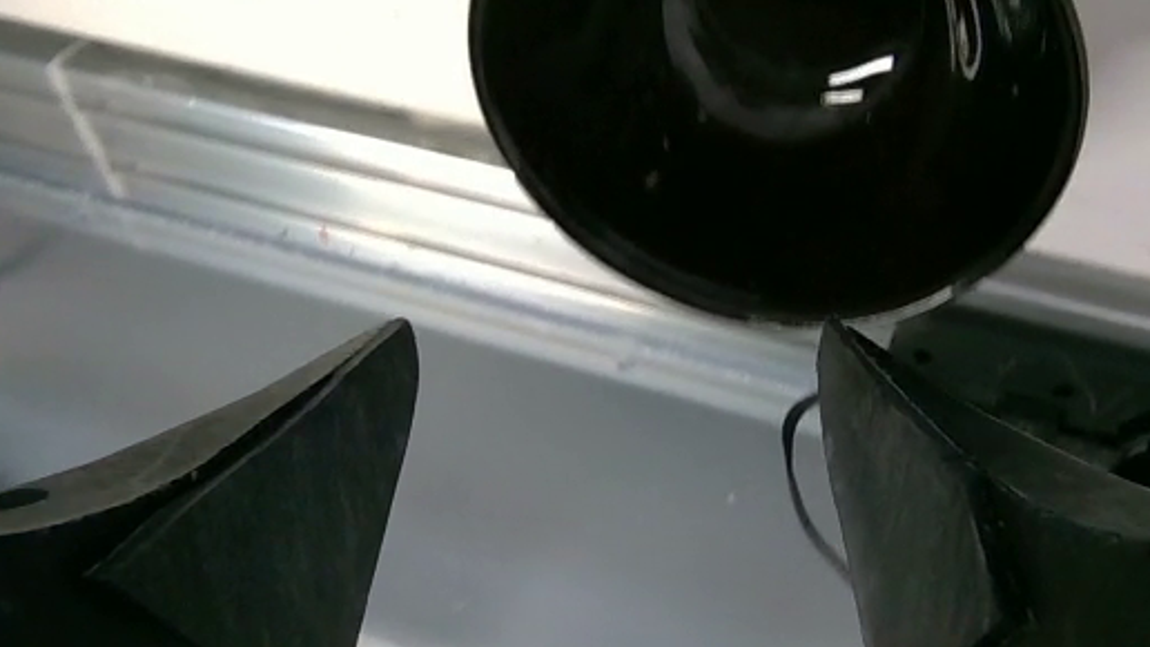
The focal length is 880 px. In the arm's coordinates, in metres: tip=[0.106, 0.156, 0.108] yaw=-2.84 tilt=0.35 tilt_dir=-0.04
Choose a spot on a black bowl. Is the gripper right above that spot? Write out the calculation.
Black bowl: at (783, 68)
Going straight down, the gripper lands at: (735, 88)
Error right in the picture ~ 0.009 m
Error up in the picture ~ 0.005 m
Picture right, in the arm's axes = (cos(yaw), sin(yaw)) = (cos(-2.84), sin(-2.84)) = (-0.955, -0.297)
Picture up, in the arm's axes = (-sin(yaw), cos(yaw)) = (0.297, -0.955)
Move = error right * picture right + error up * picture up = 0.009 * (-0.955, -0.297) + 0.005 * (0.297, -0.955) = (-0.007, -0.007) m
Target = tip + move = (0.106, 0.156) + (-0.007, -0.007) = (0.099, 0.149) m
Length of the move = sqrt((-0.007)**2 + (-0.007)**2) = 0.010 m
Lined up (within 0.02 m)? 0.010 < 0.02, so yes
